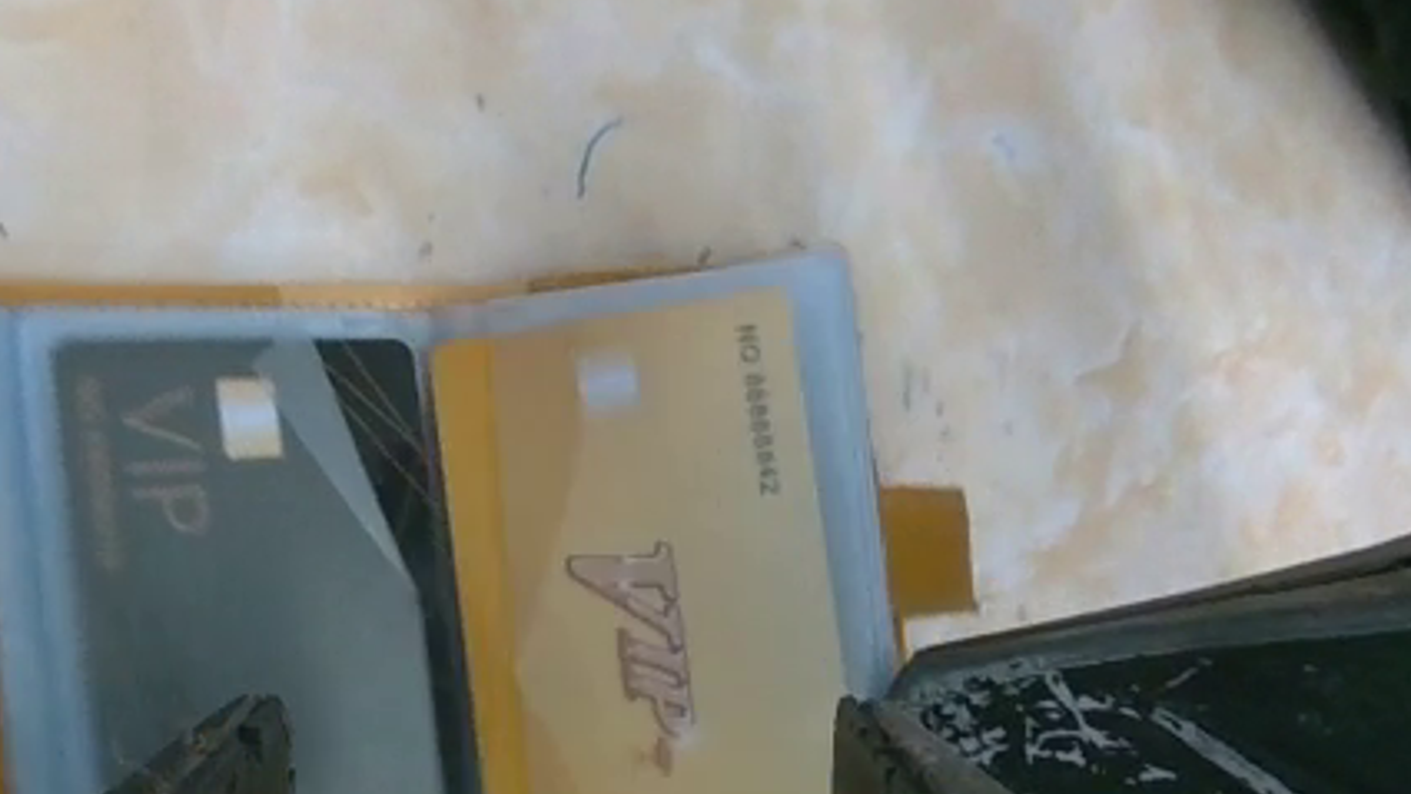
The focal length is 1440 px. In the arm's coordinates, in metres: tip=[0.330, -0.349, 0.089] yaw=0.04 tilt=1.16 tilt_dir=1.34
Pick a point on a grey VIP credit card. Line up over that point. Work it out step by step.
Grey VIP credit card: pixel (267, 569)
Where the gripper would land: (334, 769)
Offset right in the picture ≈ -0.011 m
Offset up in the picture ≈ 0.026 m
Picture right, in the arm's axes = (cos(yaw), sin(yaw)) = (cos(0.04), sin(0.04)) = (0.999, 0.040)
Picture up, in the arm's axes = (-sin(yaw), cos(yaw)) = (-0.040, 0.999)
Move = offset right × picture right + offset up × picture up = -0.011 × (0.999, 0.040) + 0.026 × (-0.040, 0.999) = (-0.012, 0.026) m
New position = tip + move = (0.330, -0.349) + (-0.012, 0.026) = (0.318, -0.323) m
Distance to move = √((-0.012)² + 0.026²) = 0.029 m
Already lined up (within 0.02 m)? 0.029 ≥ 0.02, so no
